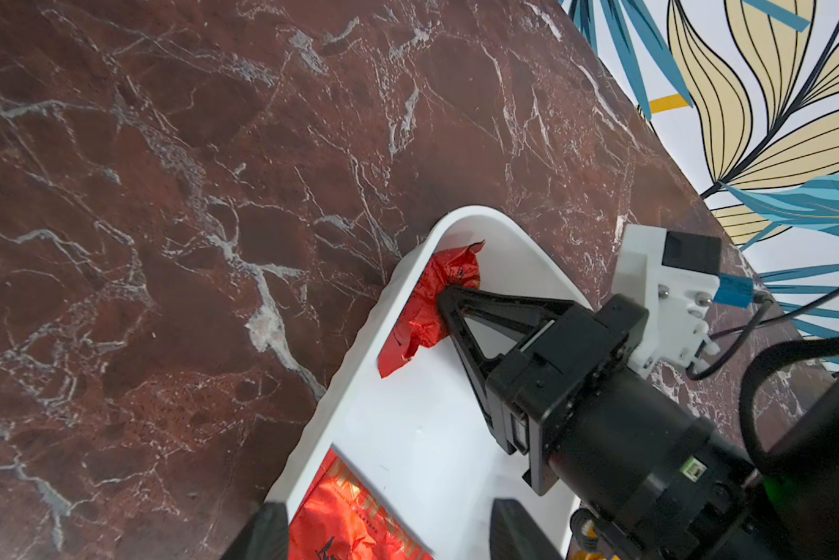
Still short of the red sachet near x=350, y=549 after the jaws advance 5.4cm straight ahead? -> Yes.
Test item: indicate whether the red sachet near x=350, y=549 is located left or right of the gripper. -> left
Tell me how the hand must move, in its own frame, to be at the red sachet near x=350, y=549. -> 2.1cm left, then 13.7cm down, then 7.8cm forward.
